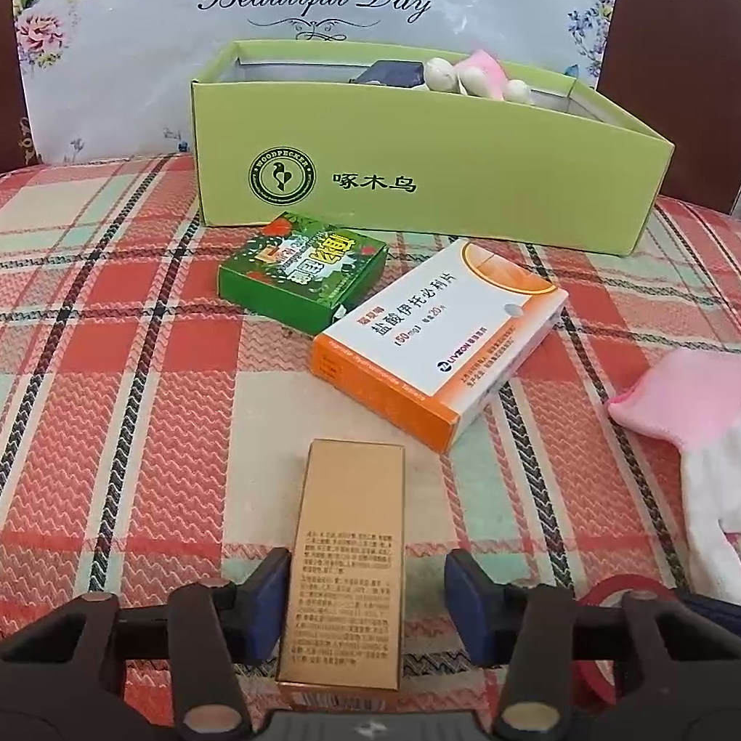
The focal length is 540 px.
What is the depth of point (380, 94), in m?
0.23
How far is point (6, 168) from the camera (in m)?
0.36
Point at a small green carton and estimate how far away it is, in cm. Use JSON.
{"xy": [304, 264], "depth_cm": 24.0}
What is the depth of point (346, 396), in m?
0.22
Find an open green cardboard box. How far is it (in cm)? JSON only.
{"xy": [429, 177], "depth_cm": 27.4}
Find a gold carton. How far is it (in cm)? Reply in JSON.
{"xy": [354, 518], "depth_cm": 14.8}
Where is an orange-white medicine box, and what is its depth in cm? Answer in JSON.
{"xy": [444, 338], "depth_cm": 21.5}
